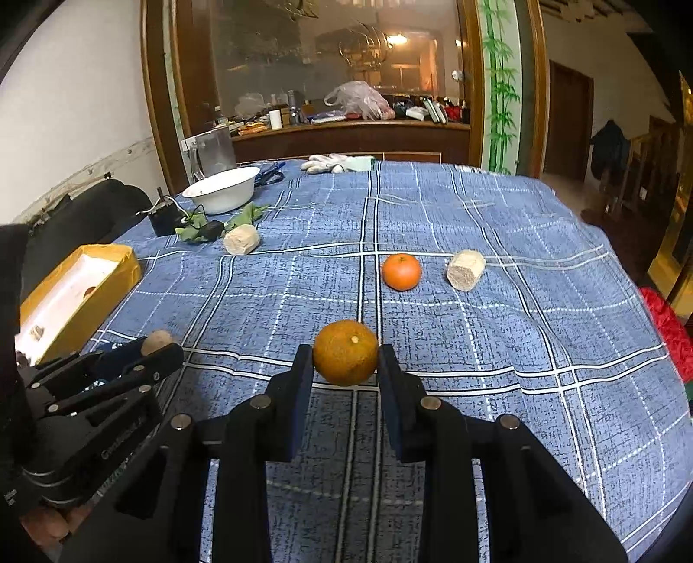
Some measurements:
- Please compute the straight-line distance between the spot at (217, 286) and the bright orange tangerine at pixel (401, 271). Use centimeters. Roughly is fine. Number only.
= 19
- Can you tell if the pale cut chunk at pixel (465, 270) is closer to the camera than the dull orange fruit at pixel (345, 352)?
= No
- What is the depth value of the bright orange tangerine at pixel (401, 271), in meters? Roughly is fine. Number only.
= 0.22
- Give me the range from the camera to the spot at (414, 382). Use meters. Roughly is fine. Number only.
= 0.09
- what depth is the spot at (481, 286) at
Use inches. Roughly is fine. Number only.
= 9
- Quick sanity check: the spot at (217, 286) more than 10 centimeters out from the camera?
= Yes
